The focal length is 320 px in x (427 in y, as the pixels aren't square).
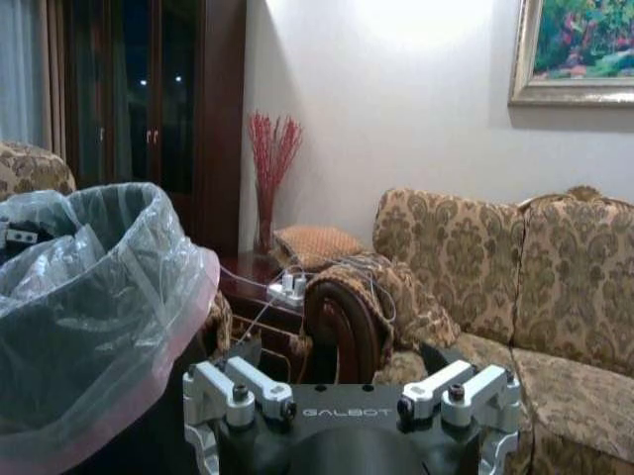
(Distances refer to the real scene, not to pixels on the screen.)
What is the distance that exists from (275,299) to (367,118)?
3.794ft

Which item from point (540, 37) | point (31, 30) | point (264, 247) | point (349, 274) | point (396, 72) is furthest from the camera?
point (31, 30)

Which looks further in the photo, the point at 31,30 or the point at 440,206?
the point at 31,30

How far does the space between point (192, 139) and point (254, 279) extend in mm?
956

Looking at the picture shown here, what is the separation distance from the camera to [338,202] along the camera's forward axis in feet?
7.49

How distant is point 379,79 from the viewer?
6.925 feet

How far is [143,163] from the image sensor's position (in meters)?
2.43

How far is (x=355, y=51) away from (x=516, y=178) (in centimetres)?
117.5

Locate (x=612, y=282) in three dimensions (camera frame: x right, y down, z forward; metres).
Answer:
(1.317, 0.127, 1.431)

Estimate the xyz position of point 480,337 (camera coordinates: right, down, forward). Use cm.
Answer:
(79.5, 34.4, 157.7)

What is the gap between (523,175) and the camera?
71.65 inches

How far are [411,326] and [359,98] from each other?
1.29 m

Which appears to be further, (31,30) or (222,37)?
(31,30)

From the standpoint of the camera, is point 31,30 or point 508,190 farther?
point 31,30

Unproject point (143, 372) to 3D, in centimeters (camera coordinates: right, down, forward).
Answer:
(-16.5, 9.0, 29.9)

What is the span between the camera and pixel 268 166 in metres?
2.27

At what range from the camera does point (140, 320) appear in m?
0.31

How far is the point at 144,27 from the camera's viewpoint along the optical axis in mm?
2334

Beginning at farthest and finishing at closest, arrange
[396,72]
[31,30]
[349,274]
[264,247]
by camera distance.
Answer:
[31,30]
[264,247]
[396,72]
[349,274]

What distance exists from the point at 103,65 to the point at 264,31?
130.6 centimetres

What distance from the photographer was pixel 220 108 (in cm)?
230.3

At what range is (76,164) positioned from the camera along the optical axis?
110.54 inches

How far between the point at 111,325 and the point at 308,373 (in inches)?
48.33
